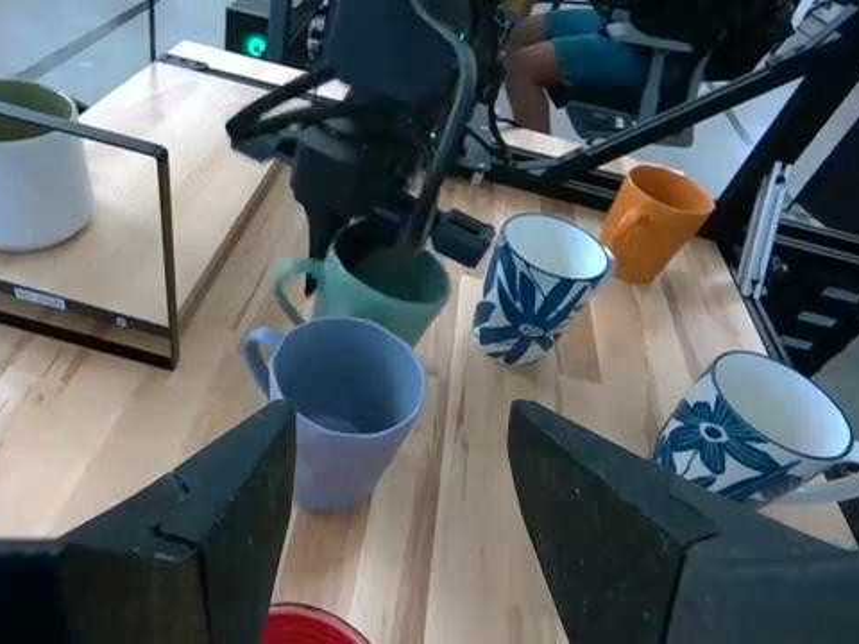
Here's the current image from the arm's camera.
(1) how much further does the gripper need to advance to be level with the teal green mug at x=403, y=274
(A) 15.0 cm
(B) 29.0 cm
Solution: B
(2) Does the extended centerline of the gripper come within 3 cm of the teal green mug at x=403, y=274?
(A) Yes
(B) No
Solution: B
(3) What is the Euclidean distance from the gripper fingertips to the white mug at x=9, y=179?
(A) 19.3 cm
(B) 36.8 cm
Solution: B
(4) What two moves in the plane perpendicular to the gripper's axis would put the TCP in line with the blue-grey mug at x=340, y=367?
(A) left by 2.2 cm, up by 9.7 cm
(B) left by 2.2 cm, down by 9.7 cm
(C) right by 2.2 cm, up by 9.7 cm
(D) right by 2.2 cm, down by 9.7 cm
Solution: B
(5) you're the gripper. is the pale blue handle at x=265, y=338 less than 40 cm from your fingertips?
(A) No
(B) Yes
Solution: B
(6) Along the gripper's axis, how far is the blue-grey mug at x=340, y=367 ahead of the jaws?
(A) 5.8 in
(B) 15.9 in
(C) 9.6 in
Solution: C
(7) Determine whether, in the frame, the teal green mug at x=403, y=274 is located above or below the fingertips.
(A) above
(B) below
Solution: A
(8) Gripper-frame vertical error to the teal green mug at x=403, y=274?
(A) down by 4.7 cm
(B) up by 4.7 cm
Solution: A
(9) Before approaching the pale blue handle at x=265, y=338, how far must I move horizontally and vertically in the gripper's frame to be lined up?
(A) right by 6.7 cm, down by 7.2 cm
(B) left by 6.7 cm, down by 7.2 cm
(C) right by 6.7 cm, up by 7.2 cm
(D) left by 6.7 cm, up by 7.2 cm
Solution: B
